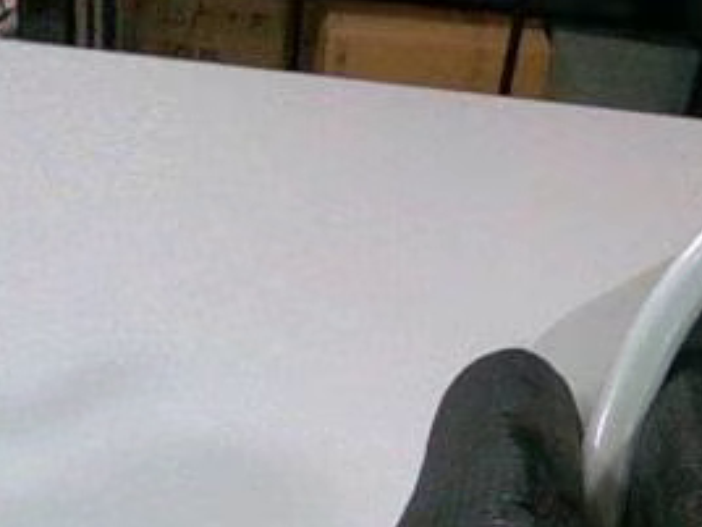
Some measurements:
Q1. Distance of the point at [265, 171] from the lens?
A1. From the lens, the point at [265, 171] is about 549 mm away.

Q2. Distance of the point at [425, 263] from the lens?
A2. From the lens, the point at [425, 263] is about 473 mm away.

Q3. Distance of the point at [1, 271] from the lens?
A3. From the lens, the point at [1, 271] is about 424 mm away.

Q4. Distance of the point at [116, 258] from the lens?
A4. From the lens, the point at [116, 258] is about 443 mm away.

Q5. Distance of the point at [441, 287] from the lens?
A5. From the lens, the point at [441, 287] is about 456 mm away.

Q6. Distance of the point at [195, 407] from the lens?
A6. From the lens, the point at [195, 407] is about 355 mm away.

